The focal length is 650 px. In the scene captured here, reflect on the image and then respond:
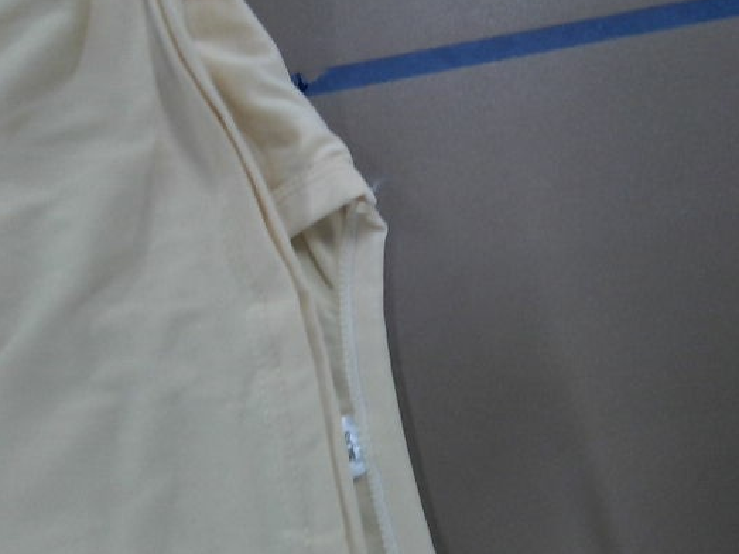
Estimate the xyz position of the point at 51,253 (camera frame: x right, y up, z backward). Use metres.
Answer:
(-0.116, 0.008, -0.240)

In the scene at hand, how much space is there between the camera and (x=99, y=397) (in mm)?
224

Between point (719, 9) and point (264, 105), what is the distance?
0.177 meters

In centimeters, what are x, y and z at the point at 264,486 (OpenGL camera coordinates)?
(-3.5, -7.0, -21.7)

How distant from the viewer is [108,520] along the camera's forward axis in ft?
0.711

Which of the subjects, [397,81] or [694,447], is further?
[397,81]

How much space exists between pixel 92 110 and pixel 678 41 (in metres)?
0.224

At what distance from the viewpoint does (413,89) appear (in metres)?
0.248

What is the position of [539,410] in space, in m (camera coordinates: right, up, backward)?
(0.059, -0.046, -0.224)

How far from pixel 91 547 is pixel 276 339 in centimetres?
9.0

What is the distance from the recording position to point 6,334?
0.762 feet

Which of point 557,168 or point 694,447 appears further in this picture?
point 557,168

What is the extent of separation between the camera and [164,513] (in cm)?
21.6

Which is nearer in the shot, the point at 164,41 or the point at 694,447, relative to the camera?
the point at 694,447

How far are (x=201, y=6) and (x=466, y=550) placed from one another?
22.3 centimetres

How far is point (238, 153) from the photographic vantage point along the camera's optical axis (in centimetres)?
24.2

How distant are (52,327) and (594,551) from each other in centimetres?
20.1

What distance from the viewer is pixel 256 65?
0.246 m

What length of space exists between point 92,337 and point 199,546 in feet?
0.264

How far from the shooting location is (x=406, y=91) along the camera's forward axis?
248mm

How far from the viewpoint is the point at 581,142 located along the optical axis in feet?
0.791
